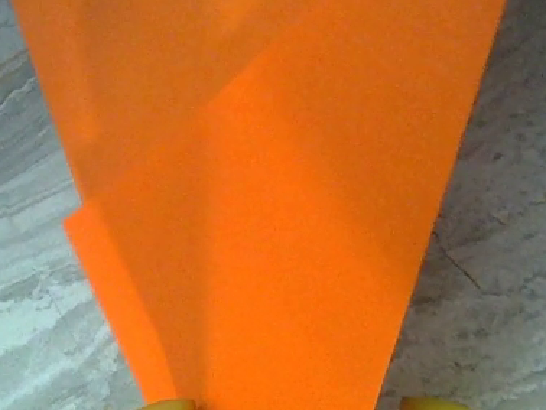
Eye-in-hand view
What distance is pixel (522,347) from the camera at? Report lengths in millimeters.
around 96mm
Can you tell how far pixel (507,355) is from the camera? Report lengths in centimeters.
around 9.7cm
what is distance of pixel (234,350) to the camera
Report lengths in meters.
around 0.096m
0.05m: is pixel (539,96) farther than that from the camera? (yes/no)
yes
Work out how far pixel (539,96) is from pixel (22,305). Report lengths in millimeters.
around 108mm
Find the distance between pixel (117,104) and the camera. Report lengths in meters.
around 0.114m
